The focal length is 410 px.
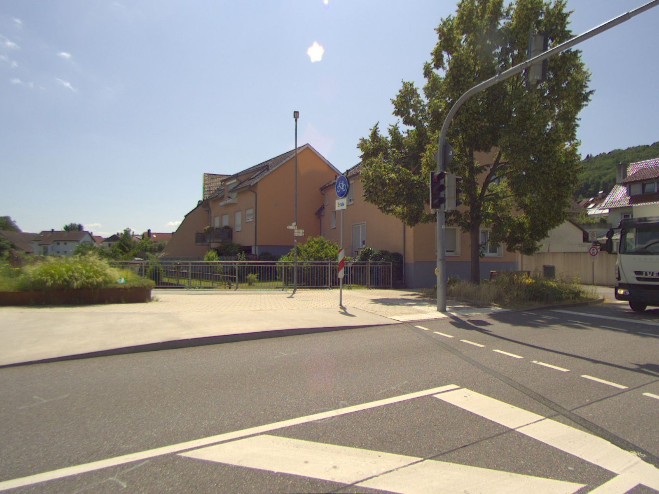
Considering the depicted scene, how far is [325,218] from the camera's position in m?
31.0

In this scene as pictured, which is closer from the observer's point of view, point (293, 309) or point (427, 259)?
point (293, 309)

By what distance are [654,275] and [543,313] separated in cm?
389

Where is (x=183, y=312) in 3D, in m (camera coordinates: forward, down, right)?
(8.11, 1.25, -2.92)

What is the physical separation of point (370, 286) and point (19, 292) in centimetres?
1357

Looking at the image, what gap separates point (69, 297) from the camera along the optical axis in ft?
32.0

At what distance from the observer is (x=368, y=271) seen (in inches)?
851

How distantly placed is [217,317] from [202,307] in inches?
58.8

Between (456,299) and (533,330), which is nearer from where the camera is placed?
(533,330)

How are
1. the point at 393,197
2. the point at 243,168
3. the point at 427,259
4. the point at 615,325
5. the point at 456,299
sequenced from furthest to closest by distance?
the point at 243,168, the point at 427,259, the point at 393,197, the point at 456,299, the point at 615,325

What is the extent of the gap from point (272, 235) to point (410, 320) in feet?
77.9

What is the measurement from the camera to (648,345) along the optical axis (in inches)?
261

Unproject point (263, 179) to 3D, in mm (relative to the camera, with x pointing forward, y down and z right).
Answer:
(31119, -4996, -5043)

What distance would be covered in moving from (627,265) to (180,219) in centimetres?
4393

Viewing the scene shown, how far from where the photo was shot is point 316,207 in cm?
3233

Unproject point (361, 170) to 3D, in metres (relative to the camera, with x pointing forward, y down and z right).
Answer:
(14.24, -2.57, 1.13)

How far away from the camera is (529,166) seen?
12625 mm

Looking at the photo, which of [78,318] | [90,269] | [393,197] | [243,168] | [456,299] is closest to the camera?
[78,318]

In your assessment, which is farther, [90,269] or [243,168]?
[243,168]

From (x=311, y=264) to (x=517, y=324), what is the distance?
43.6ft

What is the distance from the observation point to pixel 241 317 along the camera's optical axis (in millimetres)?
7860

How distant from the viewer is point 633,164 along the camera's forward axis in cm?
4457

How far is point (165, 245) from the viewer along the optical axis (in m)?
46.4
